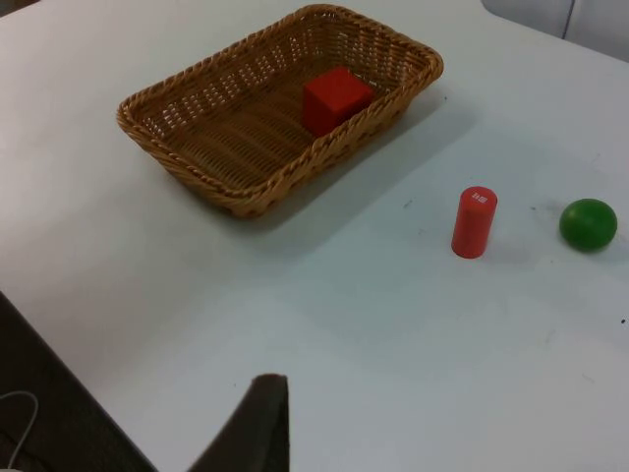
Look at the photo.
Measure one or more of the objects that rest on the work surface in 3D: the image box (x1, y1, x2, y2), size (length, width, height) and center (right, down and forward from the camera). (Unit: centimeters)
- red cylinder: [452, 187, 497, 259], [2.7, 2.4, 6.2], [13.1, -0.8, 50.2] cm
- green ball: [559, 199, 617, 252], [4.1, 3.1, 3.9], [22.8, -0.4, 51.0] cm

